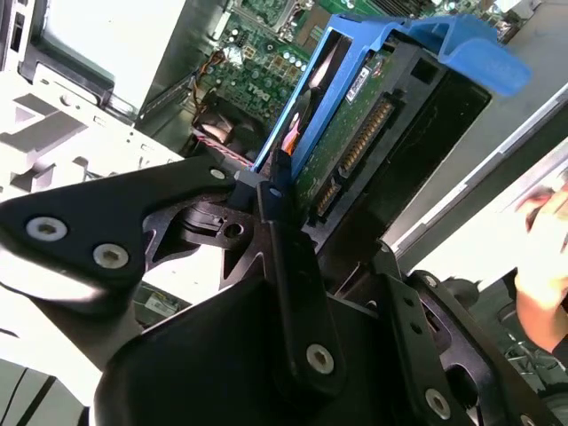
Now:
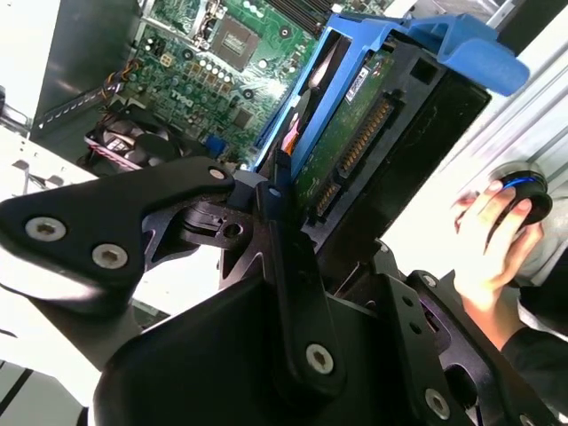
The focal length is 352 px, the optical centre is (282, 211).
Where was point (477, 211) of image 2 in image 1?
[554, 209]
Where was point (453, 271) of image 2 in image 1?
[515, 269]
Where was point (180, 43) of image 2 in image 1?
[263, 35]
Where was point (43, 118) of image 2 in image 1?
[145, 109]
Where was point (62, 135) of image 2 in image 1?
[157, 126]
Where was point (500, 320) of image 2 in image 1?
[558, 320]
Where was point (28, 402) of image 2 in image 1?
[54, 406]
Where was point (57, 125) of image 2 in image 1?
[150, 117]
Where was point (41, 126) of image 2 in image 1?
[142, 117]
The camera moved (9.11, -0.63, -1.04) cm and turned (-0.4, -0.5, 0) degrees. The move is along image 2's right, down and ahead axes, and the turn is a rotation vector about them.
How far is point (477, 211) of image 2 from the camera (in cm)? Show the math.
Same point in image 1: (554, 209)
Lens distortion: small
With the camera's turn undone = (554, 209) rotated by (0.4, 0.5, 0) degrees = (559, 207)
Disparity in x = 559 − 477 = 82 px
Pixels from centre = 559 − 282 = 277 px
Depth = (focal length × move right − pixels from centre × move ahead) ÷ disparity = (352 × 9.11 − 277 × (-1.04)) ÷ 82 = (3206.72 − (-288.08)) ÷ 82 = 3494.8 ÷ 82 = 42.6 cm
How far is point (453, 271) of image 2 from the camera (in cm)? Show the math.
Same point in image 1: (515, 269)
Lens distortion: small
With the camera's turn undone = (515, 269) rotated by (0.4, 0.5, 0) degrees = (519, 267)
Disparity in x = 519 − 453 = 66 px
Pixels from centre = 519 − 282 = 237 px
Depth = (focal length × move right − pixels from centre × move ahead) ÷ disparity = (352 × 9.11 − 237 × (-1.04)) ÷ 66 = (3206.72 − (-246.48)) ÷ 66 = 3453.2 ÷ 66 = 52.3 cm
